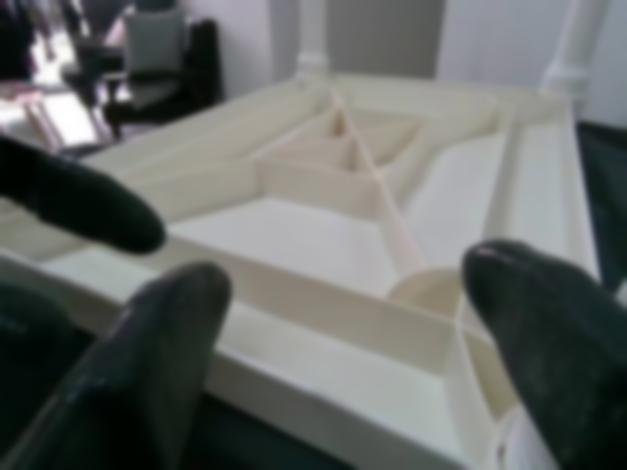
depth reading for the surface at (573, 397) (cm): 6.3
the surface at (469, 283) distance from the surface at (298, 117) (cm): 38.7
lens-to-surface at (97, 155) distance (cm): 25.2
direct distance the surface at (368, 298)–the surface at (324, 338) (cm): 2.3
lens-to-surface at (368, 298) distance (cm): 15.5
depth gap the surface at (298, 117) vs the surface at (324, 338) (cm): 30.1
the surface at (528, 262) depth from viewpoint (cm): 7.8
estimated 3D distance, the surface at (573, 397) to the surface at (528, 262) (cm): 2.5
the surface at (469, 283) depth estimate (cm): 9.9
